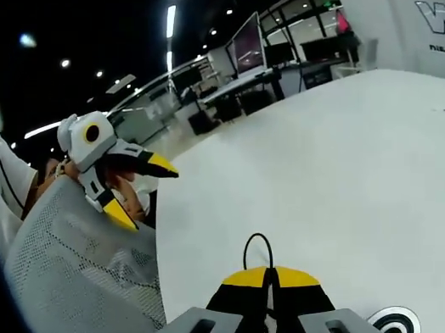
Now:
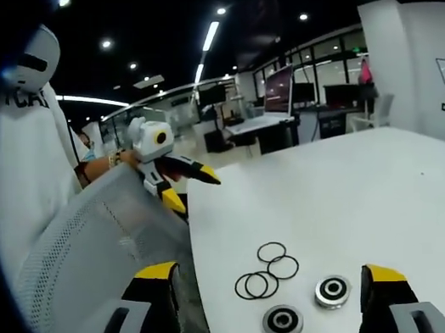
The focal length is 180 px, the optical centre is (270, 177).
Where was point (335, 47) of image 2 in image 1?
[305, 5]
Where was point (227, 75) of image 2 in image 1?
[199, 56]
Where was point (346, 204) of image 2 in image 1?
[367, 156]
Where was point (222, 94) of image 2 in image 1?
[197, 75]
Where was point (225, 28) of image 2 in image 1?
[183, 9]
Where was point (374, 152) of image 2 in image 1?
[377, 92]
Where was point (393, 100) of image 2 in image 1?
[378, 44]
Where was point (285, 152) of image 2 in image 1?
[269, 108]
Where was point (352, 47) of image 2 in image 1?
[323, 2]
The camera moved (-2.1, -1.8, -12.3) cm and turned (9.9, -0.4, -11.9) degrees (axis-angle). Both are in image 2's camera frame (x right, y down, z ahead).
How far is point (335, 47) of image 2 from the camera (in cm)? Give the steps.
In image 1: (305, 5)
Lens distortion: too large to triangulate
Depth by eye ≈ 294.4 cm
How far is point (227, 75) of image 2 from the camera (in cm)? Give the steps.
In image 1: (199, 56)
Lens distortion: too large to triangulate
Depth by eye ≈ 478.3 cm
